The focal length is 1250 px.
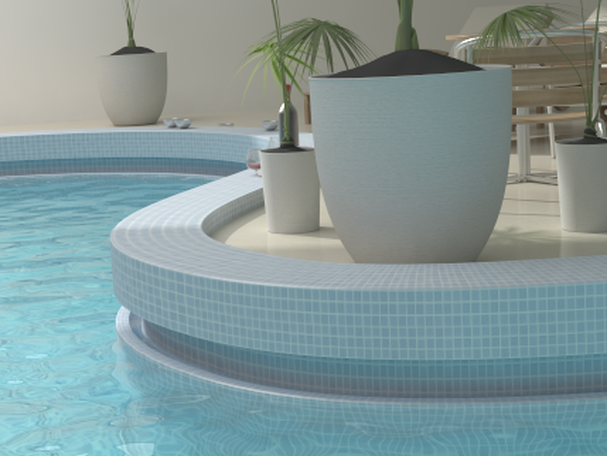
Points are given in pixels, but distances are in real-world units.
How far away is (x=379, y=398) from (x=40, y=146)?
22.1 ft

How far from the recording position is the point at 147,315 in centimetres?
416

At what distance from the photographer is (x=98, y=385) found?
12.8 ft

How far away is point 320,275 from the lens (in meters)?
3.77

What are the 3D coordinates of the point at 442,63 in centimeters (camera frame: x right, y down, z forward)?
(44, -53, 413)

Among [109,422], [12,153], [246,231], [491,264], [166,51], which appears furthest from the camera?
[166,51]

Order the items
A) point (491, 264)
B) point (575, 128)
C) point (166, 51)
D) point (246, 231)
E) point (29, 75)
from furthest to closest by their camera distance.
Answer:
point (29, 75) → point (166, 51) → point (575, 128) → point (246, 231) → point (491, 264)

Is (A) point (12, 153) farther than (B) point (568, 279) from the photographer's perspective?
Yes

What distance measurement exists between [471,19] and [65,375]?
7.29 m

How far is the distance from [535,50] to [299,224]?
4.04ft

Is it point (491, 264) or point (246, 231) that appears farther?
point (246, 231)

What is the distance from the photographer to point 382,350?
359cm

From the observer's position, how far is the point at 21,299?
206 inches

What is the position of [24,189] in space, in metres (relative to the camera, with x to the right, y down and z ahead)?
(-2.05, -0.29, 9.10)

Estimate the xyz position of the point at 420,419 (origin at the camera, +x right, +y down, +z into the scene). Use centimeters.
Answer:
(31, 52, 348)

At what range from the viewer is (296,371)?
3.80 meters

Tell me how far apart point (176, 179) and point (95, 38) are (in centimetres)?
346

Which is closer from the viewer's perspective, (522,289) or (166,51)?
(522,289)

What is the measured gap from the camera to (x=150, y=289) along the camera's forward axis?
4.12m

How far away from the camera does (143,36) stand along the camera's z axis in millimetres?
12233

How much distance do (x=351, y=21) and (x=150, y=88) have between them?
7.78ft

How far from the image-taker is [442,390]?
3.69 m

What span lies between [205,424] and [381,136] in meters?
1.08
